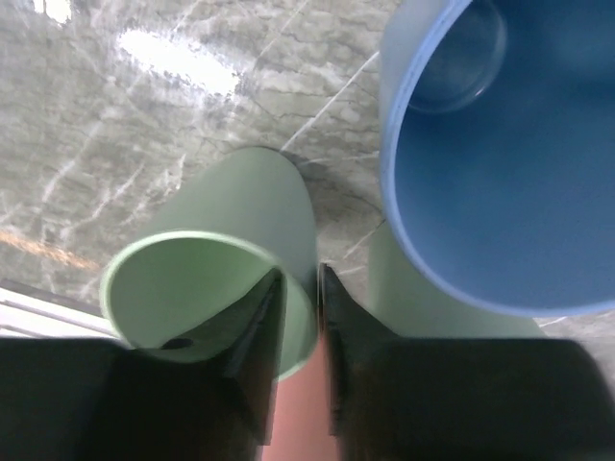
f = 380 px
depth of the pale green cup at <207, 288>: 18 cm.
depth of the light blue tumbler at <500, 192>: 13 cm.
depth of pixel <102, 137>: 21 cm.
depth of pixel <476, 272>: 10 cm.
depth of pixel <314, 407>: 19 cm.
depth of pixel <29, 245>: 25 cm.
